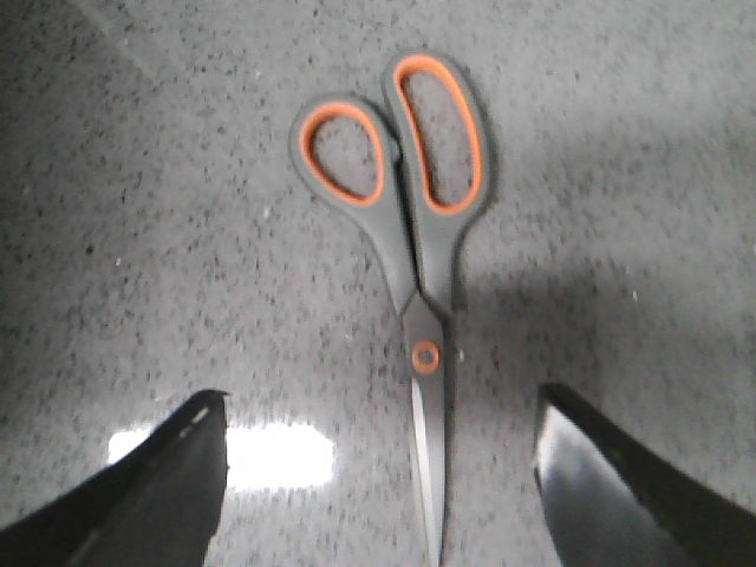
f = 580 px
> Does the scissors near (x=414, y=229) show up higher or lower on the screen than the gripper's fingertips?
Higher.
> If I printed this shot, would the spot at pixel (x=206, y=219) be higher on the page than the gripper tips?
Yes.
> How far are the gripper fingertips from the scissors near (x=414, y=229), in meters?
Roughly 0.123m.
